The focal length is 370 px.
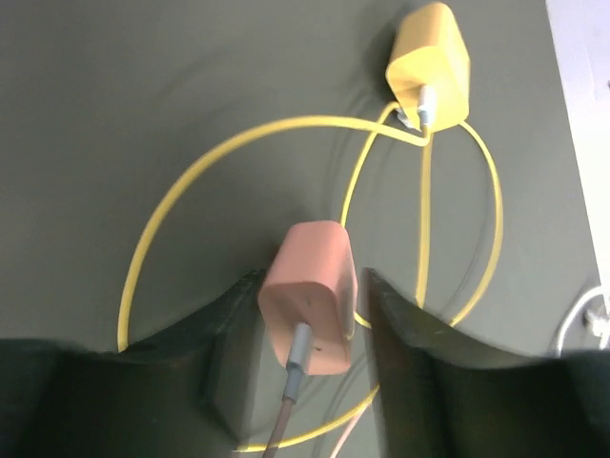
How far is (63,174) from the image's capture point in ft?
0.363

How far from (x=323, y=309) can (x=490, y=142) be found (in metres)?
0.220

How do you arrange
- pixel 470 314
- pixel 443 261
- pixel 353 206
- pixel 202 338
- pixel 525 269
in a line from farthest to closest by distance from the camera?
pixel 525 269
pixel 470 314
pixel 443 261
pixel 353 206
pixel 202 338

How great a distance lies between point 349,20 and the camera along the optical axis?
0.172m

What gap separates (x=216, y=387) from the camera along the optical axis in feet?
0.269

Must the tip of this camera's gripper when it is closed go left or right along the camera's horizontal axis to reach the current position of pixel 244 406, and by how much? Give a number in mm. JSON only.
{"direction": "left", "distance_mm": 21}

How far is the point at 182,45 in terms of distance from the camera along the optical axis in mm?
127

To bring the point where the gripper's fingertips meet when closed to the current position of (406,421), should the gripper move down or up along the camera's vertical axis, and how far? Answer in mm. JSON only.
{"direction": "down", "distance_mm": 23}

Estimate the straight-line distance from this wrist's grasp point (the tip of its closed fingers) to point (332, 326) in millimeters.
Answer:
31

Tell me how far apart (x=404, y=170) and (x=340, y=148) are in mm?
52

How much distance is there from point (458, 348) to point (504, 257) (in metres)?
0.279

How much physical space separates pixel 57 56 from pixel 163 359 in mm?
97

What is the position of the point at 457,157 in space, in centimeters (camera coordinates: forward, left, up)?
(24.7, -9.8, 4.8)

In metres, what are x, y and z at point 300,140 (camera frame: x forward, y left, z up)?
(0.164, 0.004, 0.039)

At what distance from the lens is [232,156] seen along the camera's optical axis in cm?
14.4

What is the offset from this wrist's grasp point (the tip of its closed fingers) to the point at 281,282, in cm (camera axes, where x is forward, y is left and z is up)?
(-3.3, 1.0, 0.3)

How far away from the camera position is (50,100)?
0.349 ft

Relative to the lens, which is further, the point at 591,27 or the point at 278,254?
the point at 591,27

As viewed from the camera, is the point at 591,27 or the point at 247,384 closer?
the point at 247,384

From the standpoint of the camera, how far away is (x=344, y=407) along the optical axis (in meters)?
0.206

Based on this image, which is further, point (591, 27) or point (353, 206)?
point (591, 27)

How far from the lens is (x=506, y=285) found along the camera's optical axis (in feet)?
1.069

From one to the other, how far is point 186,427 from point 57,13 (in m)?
0.115

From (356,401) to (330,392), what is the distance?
24 mm

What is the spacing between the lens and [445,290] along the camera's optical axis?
0.850 ft

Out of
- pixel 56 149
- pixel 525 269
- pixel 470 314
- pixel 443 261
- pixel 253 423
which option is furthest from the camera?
pixel 525 269

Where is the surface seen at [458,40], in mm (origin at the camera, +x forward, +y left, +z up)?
(178, -72, 91)
